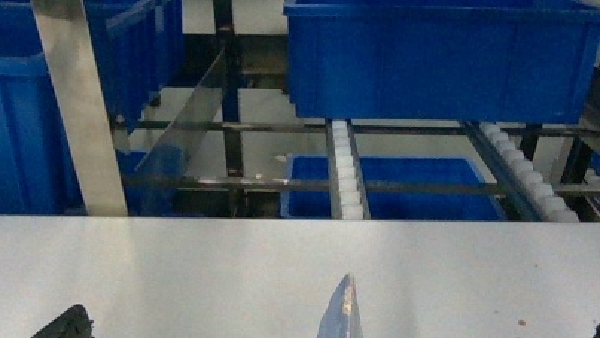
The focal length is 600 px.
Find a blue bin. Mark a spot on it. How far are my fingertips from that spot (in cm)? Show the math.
Where the fingertips would meet: pixel (342, 329), depth ≈ 10.1 cm
Blue bin: pixel (505, 67), depth ≈ 88.5 cm
Ahead = object depth − fingertip depth = 88.5 − 10.1 = 78.4 cm
Right of the fingertips ≈ 31.0 cm
Down from the fingertips ≈ -21.0 cm
Distance = √(ahead² + right² + down²) = √(78.4² + 31.0² + (-21.0)²) = 86.9 cm
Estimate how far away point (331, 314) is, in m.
0.255
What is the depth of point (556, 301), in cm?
44.8
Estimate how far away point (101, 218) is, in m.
0.528
